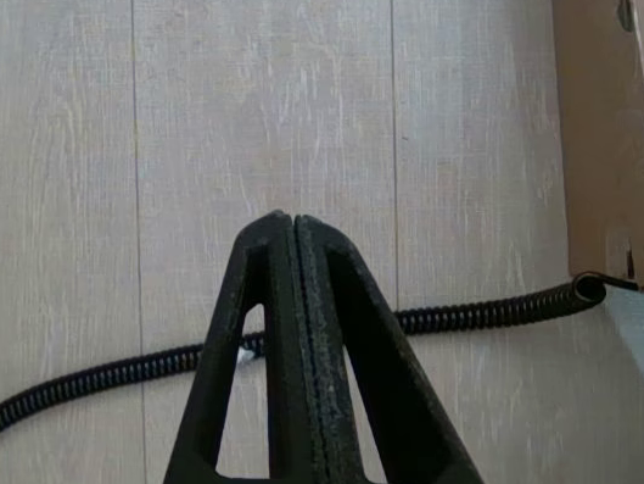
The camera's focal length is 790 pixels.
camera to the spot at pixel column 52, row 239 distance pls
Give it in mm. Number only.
645
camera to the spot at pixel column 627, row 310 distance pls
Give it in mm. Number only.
646
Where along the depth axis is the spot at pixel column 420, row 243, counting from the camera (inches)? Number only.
25.5
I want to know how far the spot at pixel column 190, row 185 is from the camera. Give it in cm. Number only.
64.6
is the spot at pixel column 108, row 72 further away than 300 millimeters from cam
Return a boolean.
True
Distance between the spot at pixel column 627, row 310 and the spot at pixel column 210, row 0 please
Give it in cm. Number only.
41.4
